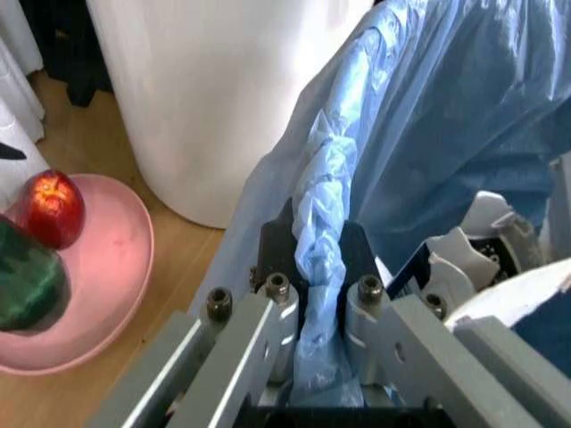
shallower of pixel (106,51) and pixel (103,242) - pixel (106,51)
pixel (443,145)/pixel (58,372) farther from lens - pixel (58,372)
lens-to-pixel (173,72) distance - 11.5 inches
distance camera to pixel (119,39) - 11.8 inches
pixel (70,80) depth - 20.2 inches
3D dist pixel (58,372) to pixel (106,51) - 11.7 inches
